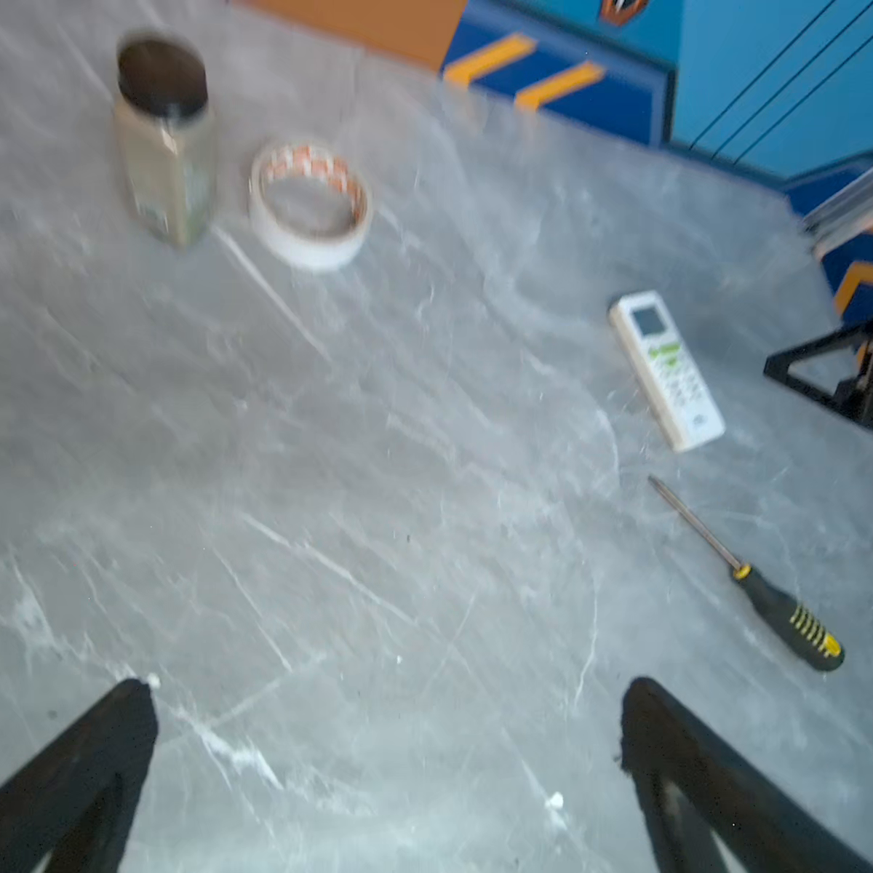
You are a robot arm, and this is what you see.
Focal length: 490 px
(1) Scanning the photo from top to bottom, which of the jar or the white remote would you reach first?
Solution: the jar
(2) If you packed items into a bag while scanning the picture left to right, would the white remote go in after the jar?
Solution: yes
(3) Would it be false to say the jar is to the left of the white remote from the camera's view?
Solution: no
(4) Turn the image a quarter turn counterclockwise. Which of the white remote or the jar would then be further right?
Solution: the white remote
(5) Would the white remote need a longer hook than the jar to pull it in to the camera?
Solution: yes
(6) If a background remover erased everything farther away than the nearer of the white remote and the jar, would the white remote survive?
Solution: no
